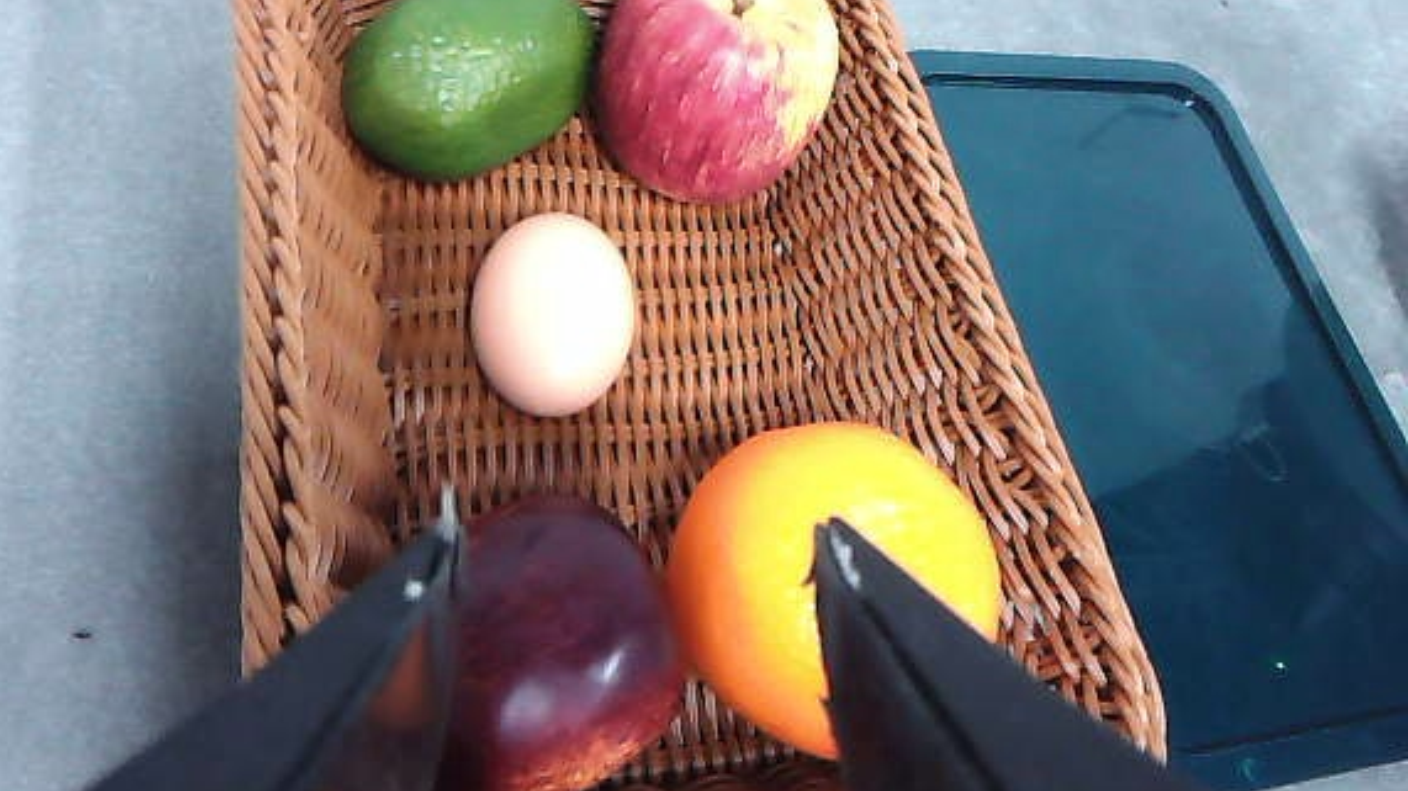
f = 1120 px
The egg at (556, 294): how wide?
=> Width-wise, the egg at (556, 294) comes in at 4.3 centimetres.
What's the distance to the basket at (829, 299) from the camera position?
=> Relative to the camera, the basket at (829, 299) sits at a depth of 34.6 centimetres.
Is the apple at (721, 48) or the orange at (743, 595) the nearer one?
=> For the apple at (721, 48) versus the orange at (743, 595), closer to the camera is the orange.
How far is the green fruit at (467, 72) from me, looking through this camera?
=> Seen from the camera, the green fruit at (467, 72) lies at a depth of 30.3 centimetres.
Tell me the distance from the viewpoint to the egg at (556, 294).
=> From where the picture was taken, the egg at (556, 294) is about 29.0 centimetres away.
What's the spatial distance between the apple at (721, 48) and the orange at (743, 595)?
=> The 3D distance between the apple at (721, 48) and the orange at (743, 595) comes to 14.8 centimetres.
